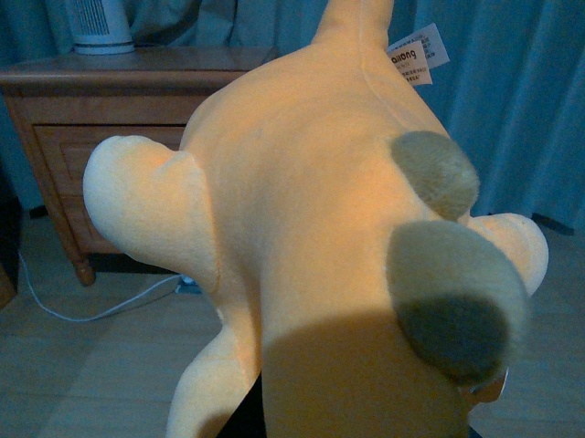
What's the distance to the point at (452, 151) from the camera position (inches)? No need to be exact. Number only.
3
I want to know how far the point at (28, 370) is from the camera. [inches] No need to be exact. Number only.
27
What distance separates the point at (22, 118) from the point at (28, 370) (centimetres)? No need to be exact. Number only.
48
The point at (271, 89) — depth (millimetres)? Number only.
110
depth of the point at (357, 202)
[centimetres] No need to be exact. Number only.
6
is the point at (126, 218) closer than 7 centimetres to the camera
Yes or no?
no
